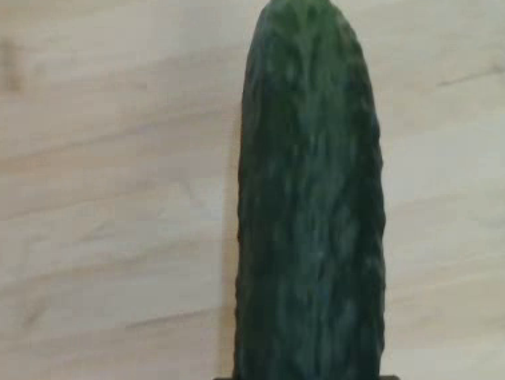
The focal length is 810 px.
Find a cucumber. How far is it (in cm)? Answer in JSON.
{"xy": [311, 313], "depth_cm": 16.1}
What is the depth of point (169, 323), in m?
0.283
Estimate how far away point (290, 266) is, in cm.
16.4
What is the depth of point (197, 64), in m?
0.293
